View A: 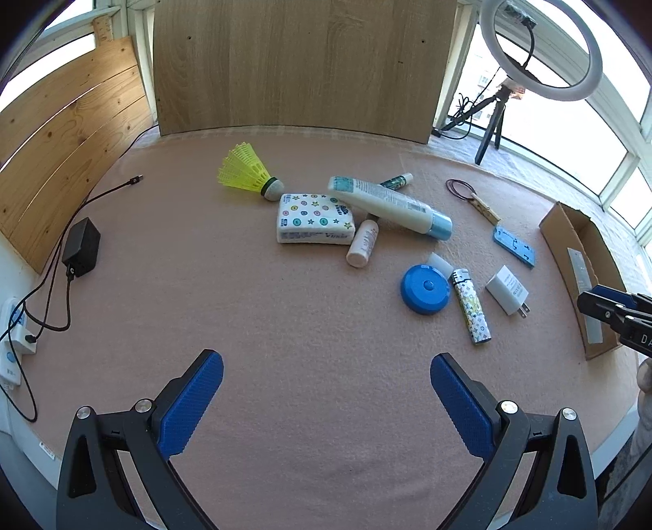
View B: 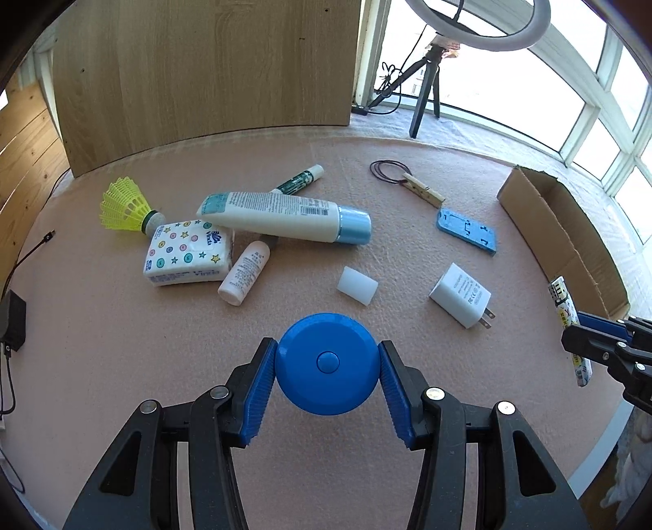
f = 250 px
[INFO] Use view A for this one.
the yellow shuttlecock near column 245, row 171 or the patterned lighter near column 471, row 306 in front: the patterned lighter
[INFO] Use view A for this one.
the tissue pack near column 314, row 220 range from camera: 23.2 cm
